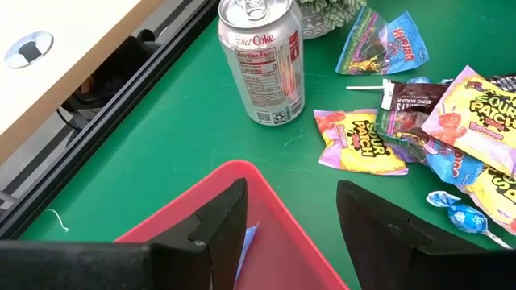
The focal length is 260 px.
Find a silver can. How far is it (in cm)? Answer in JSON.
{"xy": [261, 60], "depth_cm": 19.2}
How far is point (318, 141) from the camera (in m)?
0.265
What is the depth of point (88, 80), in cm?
77.8
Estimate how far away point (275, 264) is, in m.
0.218
